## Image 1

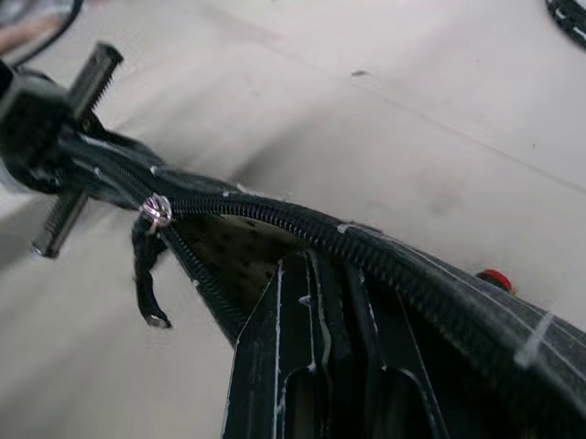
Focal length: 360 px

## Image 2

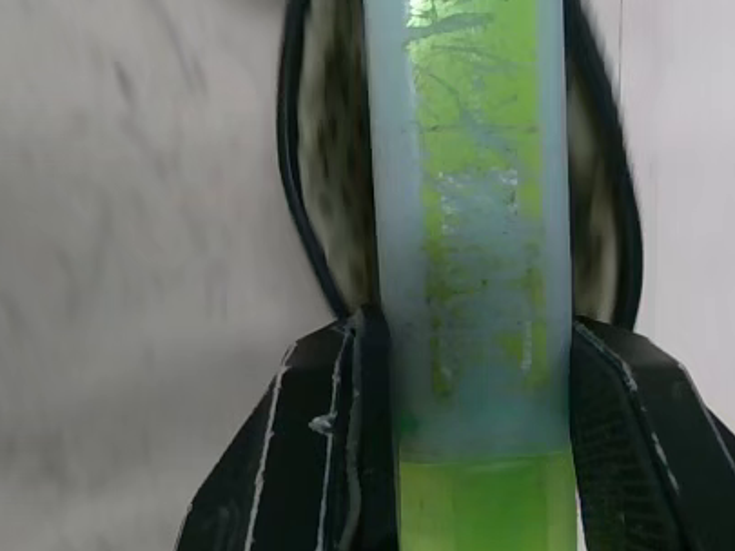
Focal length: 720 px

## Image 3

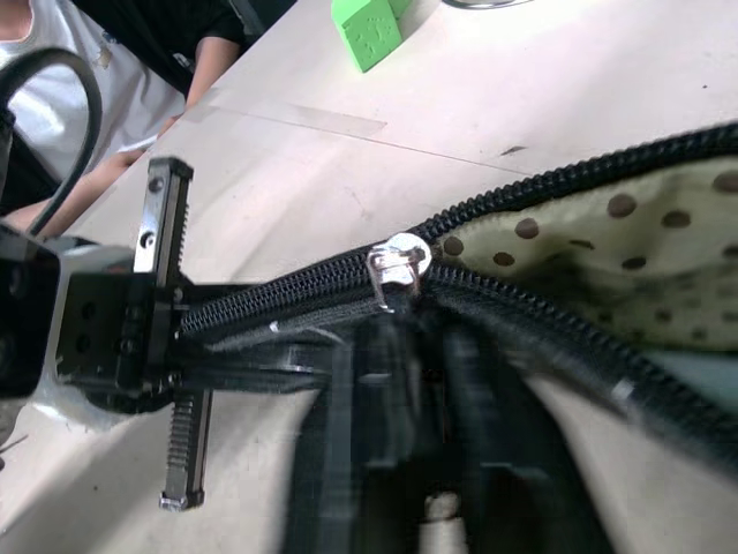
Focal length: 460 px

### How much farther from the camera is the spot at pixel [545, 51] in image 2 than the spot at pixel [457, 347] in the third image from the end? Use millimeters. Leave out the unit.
29

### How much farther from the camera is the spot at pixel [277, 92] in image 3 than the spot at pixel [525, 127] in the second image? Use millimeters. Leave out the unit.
383

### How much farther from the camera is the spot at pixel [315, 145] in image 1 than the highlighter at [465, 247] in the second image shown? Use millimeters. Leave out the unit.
191

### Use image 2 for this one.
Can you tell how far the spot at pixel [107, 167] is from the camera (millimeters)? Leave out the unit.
165

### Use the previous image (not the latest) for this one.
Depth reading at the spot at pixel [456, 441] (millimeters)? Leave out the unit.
91

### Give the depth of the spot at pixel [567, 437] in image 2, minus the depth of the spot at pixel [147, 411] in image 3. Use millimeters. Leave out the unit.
-63

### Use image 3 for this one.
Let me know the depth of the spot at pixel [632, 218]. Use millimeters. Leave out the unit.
75

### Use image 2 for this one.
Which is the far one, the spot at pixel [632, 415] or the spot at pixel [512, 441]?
spot at pixel [512, 441]

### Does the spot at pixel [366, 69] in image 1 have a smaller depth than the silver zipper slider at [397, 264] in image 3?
No.

